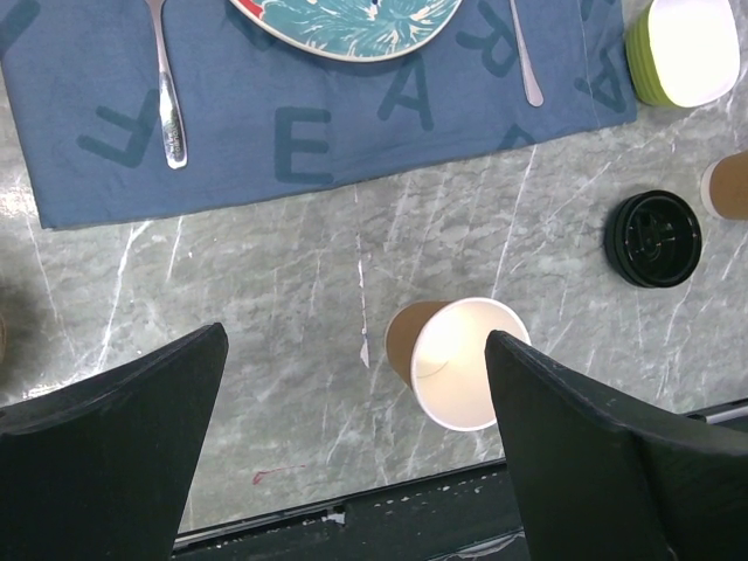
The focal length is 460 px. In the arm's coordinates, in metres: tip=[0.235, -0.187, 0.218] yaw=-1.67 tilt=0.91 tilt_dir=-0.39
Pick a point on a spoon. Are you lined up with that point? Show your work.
Spoon: pixel (172, 129)
Where the gripper would land, going straight down: (271, 299)
Offset right in the image ~ -0.069 m
Offset up in the image ~ 0.118 m
Image right, in the arm's axes = (cos(yaw), sin(yaw)) = (cos(-1.67), sin(-1.67)) = (-0.099, -0.995)
Image up, in the arm's axes = (-sin(yaw), cos(yaw)) = (0.995, -0.099)
Move = offset right * image right + offset up * image up = -0.069 * (-0.099, -0.995) + 0.118 * (0.995, -0.099) = (0.124, 0.057) m
New position = tip + move = (0.235, -0.187) + (0.124, 0.057) = (0.359, -0.130) m
Distance to move = sqrt(0.124**2 + 0.057**2) = 0.136 m
Lined up (within 0.02 m)? 0.136 >= 0.02, so no
